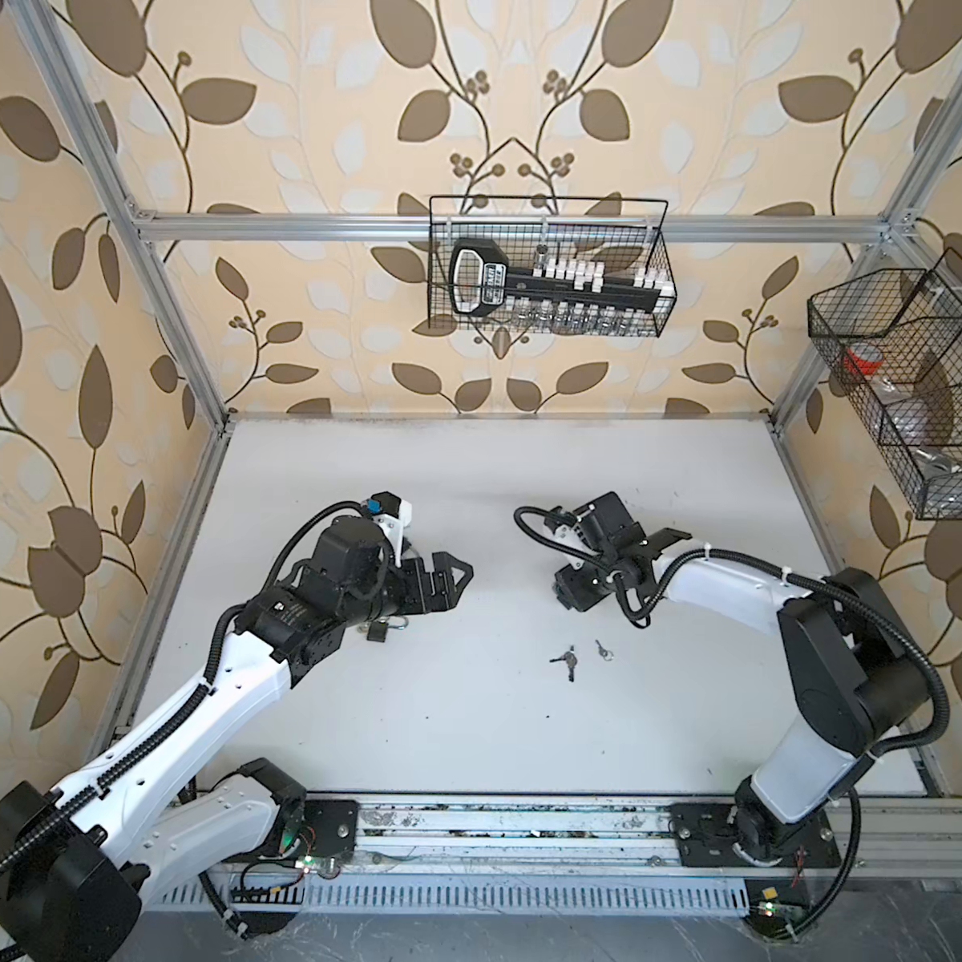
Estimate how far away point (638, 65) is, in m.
0.779
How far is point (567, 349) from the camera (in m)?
1.138
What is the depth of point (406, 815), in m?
0.770
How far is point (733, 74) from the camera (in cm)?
79.0
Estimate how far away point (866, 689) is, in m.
0.472
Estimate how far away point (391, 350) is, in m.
1.143
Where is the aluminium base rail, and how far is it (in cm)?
(466, 835), 76.0 cm
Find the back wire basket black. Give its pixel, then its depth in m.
(499, 266), 0.840 m
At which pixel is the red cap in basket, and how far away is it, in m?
(862, 358), 0.893 m
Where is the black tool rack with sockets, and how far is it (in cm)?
(556, 294), 86.7 cm
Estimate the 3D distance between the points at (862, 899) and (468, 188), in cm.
107.4
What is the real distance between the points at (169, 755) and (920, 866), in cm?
89.2
